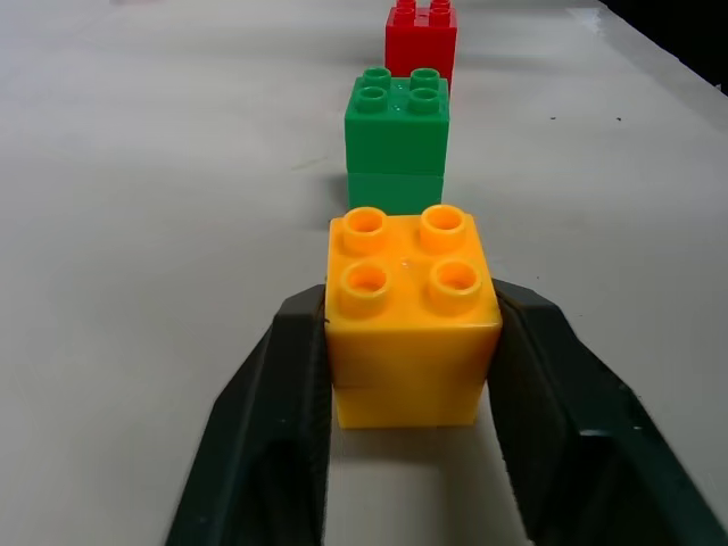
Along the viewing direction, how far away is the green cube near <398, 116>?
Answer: 128 millimeters
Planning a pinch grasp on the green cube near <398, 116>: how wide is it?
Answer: 29 millimeters
